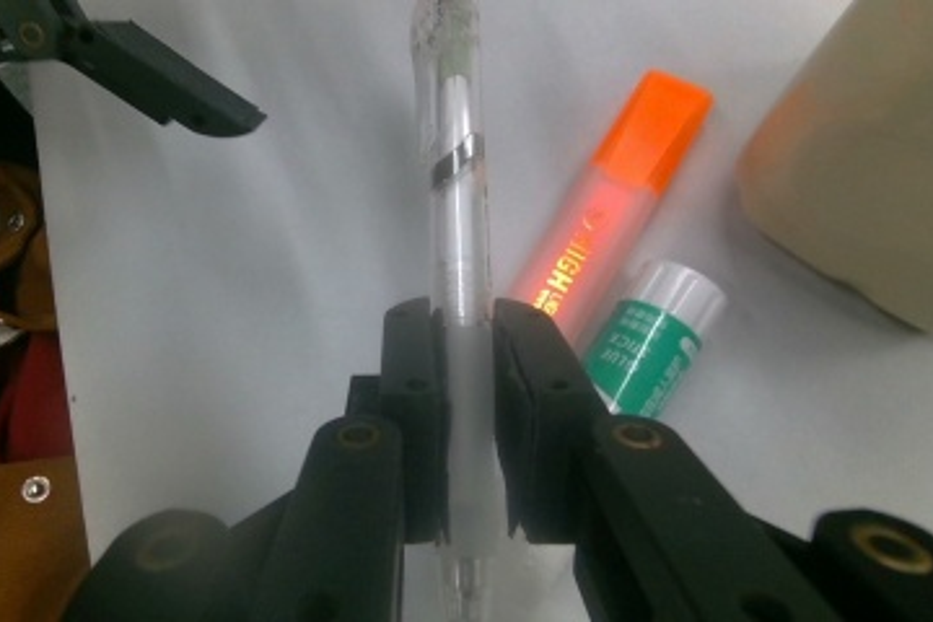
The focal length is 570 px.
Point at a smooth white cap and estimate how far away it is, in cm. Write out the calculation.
Position in the image: (669, 286)
Edge pixels: (668, 311), (691, 270)
Size in the image = sqrt((691 - 668)**2 + (311 - 270)**2) = 47 px
Real size ~ 1.3 cm
Depth = focal length * real size / size in the image = 570 * 1.3 / 47 = 15.8 cm
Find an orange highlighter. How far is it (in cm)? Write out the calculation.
Position in the image: (563, 283)
Edge pixels: (577, 185), (647, 223)
Size in the image = sqrt((647 - 577)**2 + (223 - 185)**2) = 80 px
Real size ~ 2.4 cm
Depth = focal length * real size / size in the image = 570 * 2.4 / 80 = 17.1 cm
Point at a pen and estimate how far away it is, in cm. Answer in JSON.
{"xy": [470, 472], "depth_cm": 8.6}
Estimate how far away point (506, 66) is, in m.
0.201
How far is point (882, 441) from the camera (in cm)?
15.2
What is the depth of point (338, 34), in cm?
21.6
